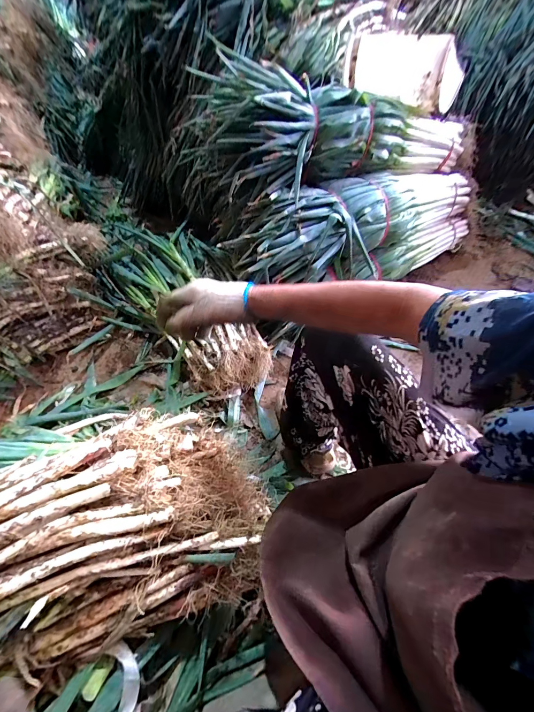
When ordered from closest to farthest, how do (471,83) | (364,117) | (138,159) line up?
(364,117) → (471,83) → (138,159)

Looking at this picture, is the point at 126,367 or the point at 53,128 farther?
the point at 53,128

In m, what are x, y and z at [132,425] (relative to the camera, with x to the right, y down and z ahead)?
(-0.225, 0.116, 0.525)

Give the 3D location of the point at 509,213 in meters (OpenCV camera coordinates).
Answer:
(1.161, -0.682, 1.501)

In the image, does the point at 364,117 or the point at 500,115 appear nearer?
the point at 364,117

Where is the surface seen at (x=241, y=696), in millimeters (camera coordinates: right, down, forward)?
(-39, 514, 474)

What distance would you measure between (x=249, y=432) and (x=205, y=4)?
1.454 meters

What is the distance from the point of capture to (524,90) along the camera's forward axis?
1.254 meters

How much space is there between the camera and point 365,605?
378 millimetres

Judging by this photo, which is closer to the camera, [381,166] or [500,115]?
[381,166]

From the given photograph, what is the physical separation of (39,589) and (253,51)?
1659 millimetres

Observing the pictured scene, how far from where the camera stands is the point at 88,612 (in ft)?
1.417

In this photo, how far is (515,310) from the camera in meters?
0.258

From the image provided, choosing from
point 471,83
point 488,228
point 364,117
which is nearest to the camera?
point 364,117

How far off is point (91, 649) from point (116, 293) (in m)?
1.004

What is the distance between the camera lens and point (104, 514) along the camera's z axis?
16.63 inches

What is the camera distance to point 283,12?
100.2cm

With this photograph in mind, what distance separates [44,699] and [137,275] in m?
1.017

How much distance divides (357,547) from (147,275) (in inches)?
39.78

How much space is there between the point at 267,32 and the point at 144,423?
4.480 ft

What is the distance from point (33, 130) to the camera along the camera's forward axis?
114.1cm

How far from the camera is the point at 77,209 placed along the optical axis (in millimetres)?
1203

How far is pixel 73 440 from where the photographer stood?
2.349 feet
